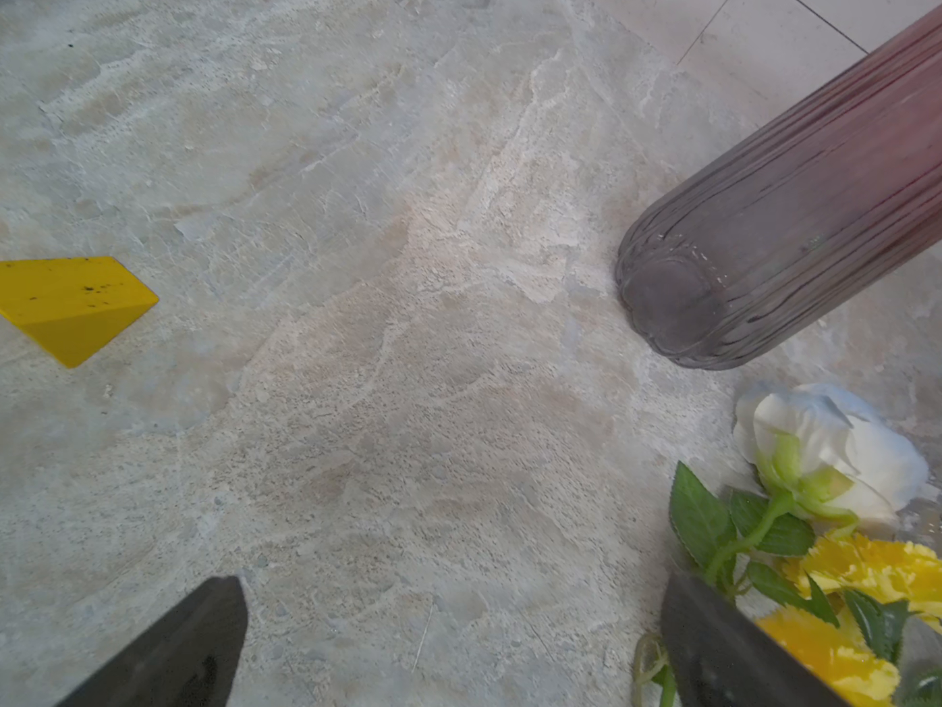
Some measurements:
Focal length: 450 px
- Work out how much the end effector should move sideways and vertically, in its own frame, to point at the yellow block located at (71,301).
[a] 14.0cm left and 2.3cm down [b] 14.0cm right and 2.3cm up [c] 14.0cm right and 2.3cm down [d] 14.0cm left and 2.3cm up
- [d] 14.0cm left and 2.3cm up
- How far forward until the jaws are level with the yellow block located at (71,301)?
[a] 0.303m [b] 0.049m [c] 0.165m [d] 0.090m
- [d] 0.090m
